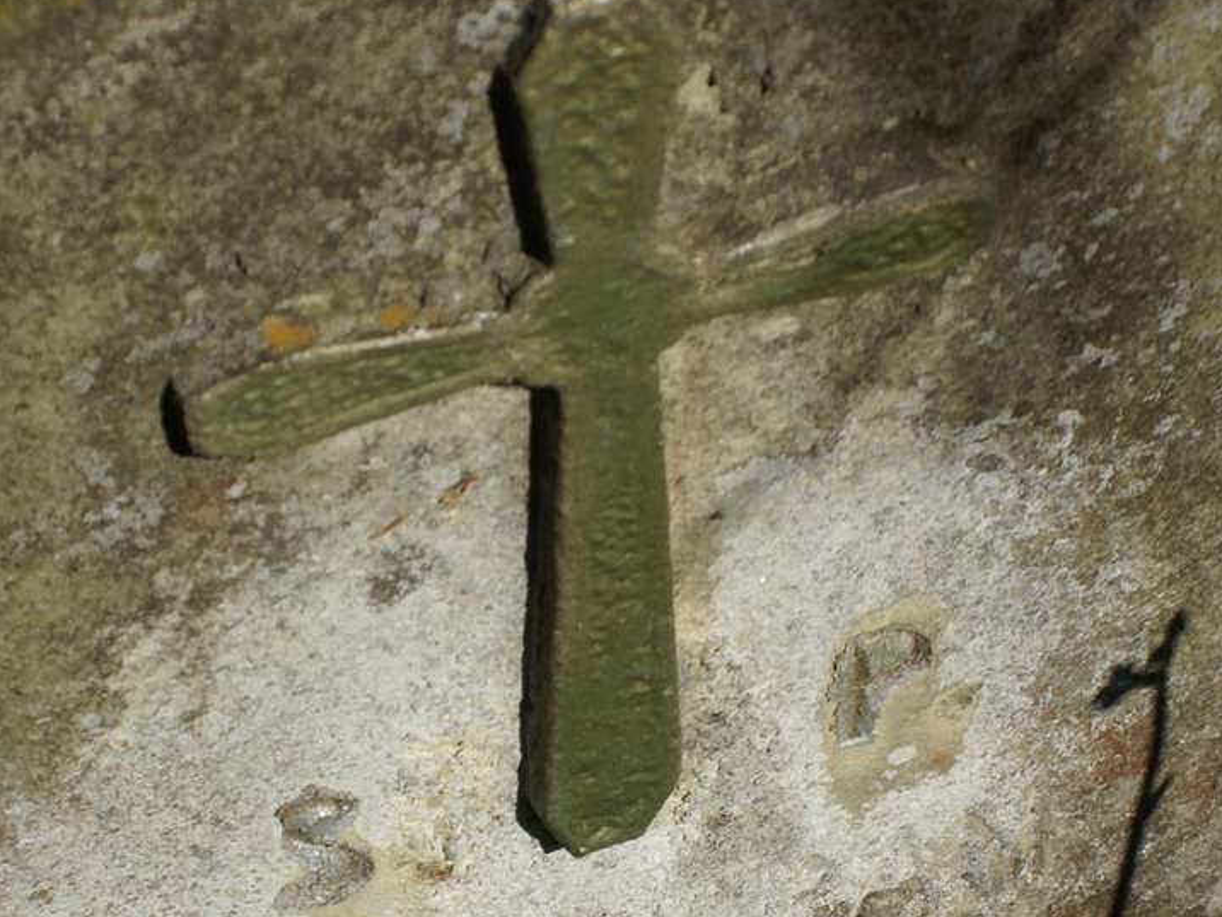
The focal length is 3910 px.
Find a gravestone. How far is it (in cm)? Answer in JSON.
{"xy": [531, 408], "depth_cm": 88.2}
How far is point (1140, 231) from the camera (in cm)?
90.4
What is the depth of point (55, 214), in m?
0.81
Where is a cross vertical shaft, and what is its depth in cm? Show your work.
Position in the image: (589, 397)
Edge pixels: (528, 808), (644, 11)
Span in pixels = sqrt((644 - 528)^2 + (808 - 11)^2) = 805 px
Physical span ≈ 17.9 cm
Distance from the camera = focal length * physical span / span in pixels = 3910 * 17.9 / 805 = 86.9 cm
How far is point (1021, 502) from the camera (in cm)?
95.0
